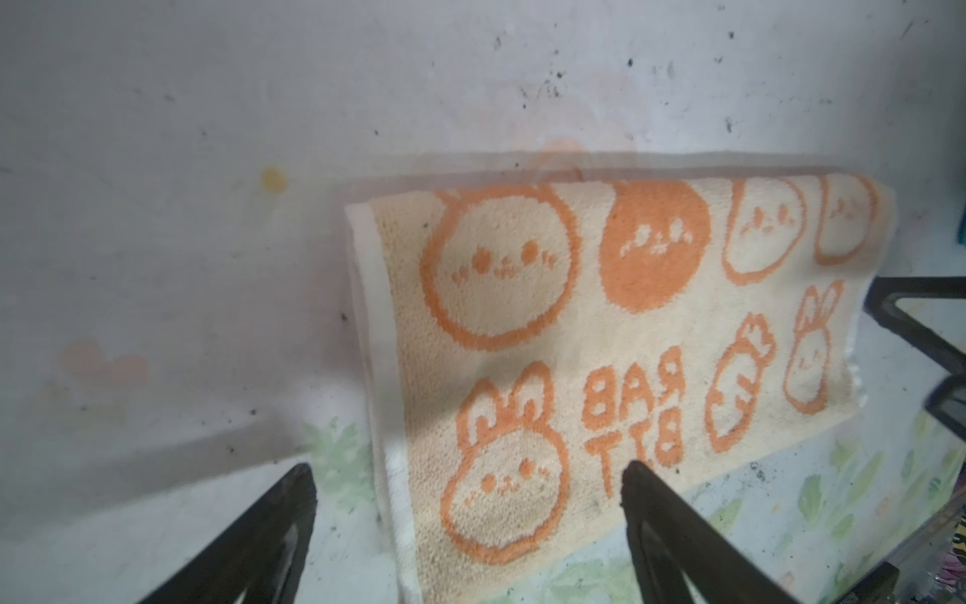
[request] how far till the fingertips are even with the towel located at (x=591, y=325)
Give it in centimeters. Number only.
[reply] 3.7
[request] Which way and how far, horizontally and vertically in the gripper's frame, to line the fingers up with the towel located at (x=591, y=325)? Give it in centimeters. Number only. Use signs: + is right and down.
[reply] (4.3, -2.5)
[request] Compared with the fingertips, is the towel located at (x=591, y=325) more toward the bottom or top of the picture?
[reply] top
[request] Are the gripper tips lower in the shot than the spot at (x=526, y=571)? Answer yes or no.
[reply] no
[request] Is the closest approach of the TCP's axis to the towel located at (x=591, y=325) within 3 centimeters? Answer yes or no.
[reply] no
